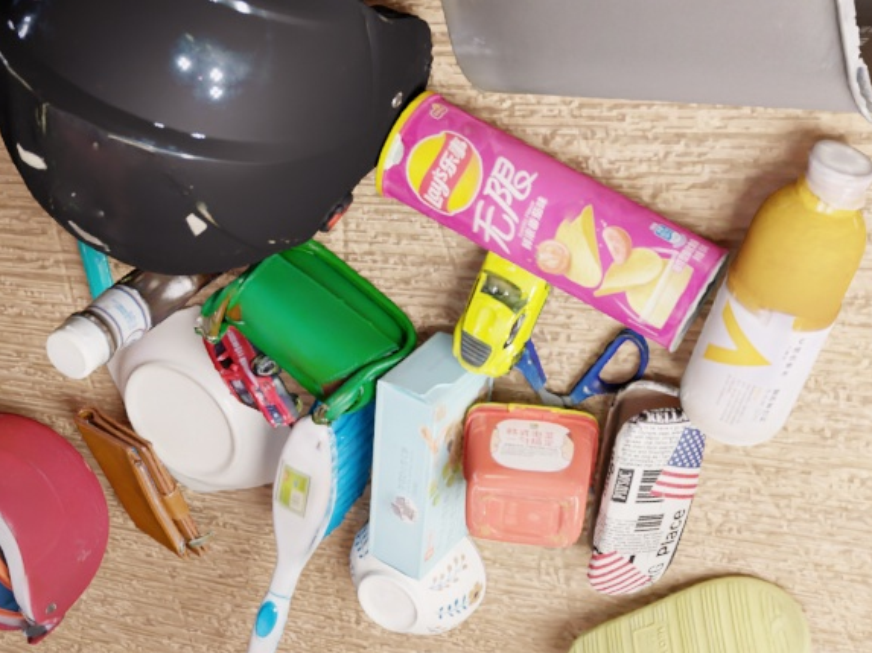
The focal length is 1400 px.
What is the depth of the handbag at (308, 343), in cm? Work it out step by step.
Edge pixels: (229, 283), (373, 399)
Actual size ~ 12.8 cm
Size in the image = sqrt((373 - 229)**2 + (399 - 283)**2) = 185 px
Depth = focal length * actual size / size in the image = 1400 * 12.8 / 185 = 96.9 cm
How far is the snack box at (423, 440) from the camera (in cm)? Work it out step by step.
Edge pixels: (443, 331), (402, 573)
Actual size ~ 17.5 cm
Size in the image = sqrt((443 - 402)**2 + (573 - 331)**2) = 245 px
Depth = focal length * actual size / size in the image = 1400 * 17.5 / 245 = 100.0 cm
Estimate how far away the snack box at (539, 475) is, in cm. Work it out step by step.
Edge pixels: (530, 404), (530, 545)
Actual size ~ 9.4 cm
Size in the image = 545 - 404 = 141 px
Depth = focal length * actual size / size in the image = 1400 * 9.4 / 141 = 93.3 cm
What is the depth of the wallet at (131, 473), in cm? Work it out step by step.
Edge pixels: (91, 407), (187, 556)
Actual size ~ 15.0 cm
Size in the image = sqrt((187 - 91)**2 + (556 - 407)**2) = 177 px
Depth = focal length * actual size / size in the image = 1400 * 15.0 / 177 = 118.6 cm
